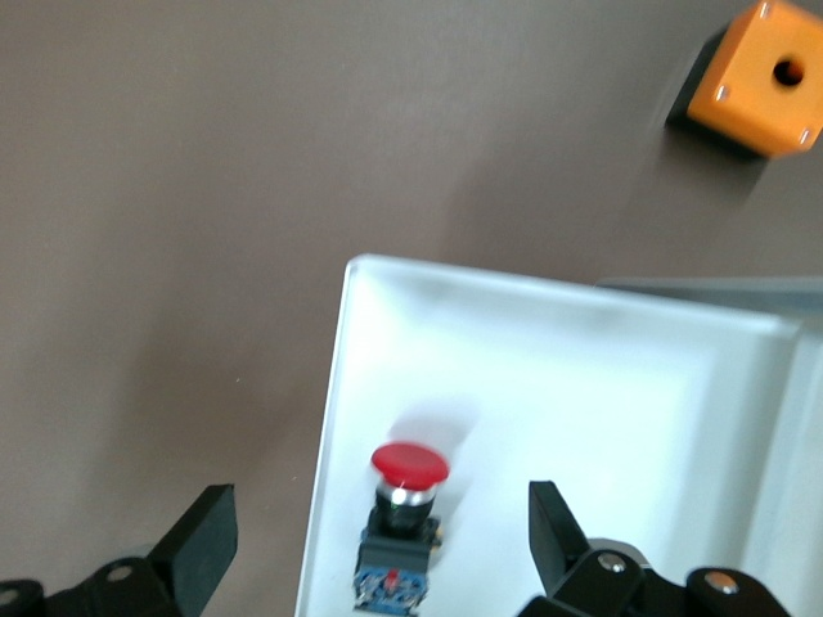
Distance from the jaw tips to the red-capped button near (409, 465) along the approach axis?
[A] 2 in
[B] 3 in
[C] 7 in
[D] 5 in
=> B
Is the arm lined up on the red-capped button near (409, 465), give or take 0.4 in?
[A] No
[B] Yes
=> A
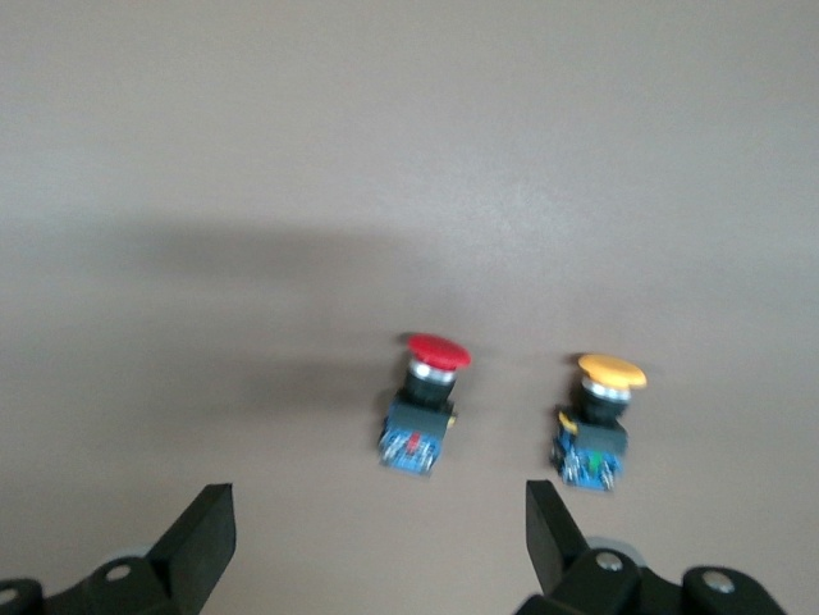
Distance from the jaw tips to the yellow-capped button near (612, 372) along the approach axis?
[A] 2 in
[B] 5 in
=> B
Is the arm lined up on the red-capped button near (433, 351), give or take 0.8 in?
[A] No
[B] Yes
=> A
